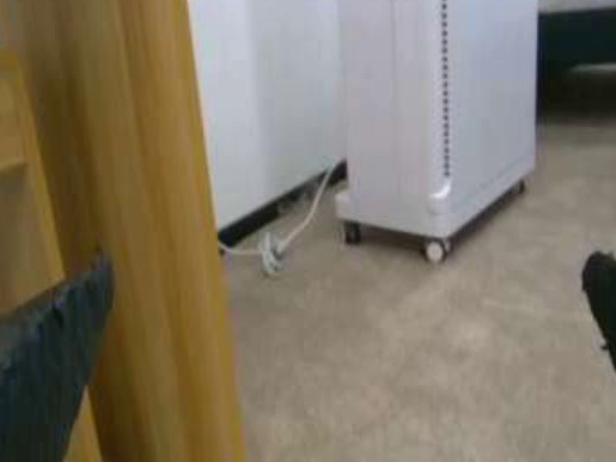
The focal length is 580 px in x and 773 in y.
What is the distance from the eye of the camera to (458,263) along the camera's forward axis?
4.350 feet

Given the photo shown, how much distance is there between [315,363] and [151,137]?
536 millimetres

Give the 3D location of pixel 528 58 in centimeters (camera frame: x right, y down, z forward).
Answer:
(56.6, -33.2, 152.1)

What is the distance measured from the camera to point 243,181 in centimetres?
165.8

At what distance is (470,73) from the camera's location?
1305 millimetres

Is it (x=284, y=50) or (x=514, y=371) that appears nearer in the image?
(x=514, y=371)

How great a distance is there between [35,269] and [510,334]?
0.79 m

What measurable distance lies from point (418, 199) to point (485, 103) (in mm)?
240

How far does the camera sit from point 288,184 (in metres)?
1.81

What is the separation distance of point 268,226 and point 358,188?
0.38 m

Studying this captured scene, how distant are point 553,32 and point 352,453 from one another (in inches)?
74.48

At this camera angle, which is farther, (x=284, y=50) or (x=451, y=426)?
(x=284, y=50)

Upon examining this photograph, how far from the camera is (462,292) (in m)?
1.21

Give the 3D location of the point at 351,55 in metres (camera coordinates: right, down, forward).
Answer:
(0.098, -0.299, 1.353)

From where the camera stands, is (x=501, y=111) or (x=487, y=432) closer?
(x=487, y=432)

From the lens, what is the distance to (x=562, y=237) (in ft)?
4.52

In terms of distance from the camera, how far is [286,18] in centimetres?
173.6

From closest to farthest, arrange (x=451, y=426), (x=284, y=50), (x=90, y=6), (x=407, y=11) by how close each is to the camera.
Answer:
(x=90, y=6) → (x=451, y=426) → (x=407, y=11) → (x=284, y=50)

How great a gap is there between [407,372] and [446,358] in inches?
3.01

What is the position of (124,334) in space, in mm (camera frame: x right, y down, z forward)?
(-244, 104, 769)

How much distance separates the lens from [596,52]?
2209 millimetres

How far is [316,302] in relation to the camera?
1.27 metres

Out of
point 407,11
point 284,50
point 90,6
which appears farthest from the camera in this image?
point 284,50
